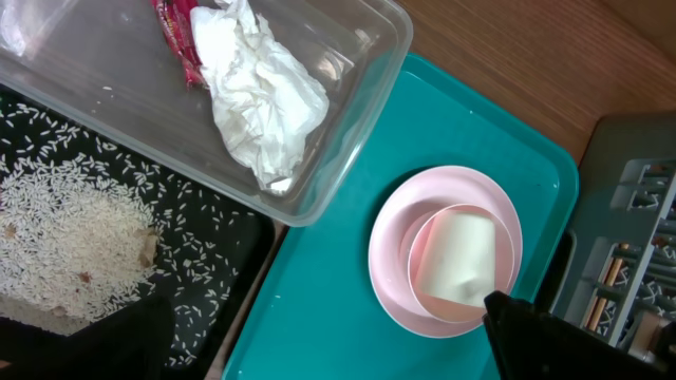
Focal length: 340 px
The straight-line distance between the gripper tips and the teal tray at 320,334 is 28.9 centimeters.
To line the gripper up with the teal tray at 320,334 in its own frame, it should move 2.0 centimeters to the left and 22.1 centimeters down.
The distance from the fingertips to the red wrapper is 27.1 centimeters.
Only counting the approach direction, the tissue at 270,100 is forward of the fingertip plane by 23.4 centimeters.
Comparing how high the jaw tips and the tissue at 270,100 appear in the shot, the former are lower.
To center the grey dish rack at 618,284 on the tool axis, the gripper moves 28.8 centimeters to the right and 16.8 centimeters down.
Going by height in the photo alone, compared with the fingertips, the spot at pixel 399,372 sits lower.
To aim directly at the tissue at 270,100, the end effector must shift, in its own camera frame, up.
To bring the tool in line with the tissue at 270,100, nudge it left.
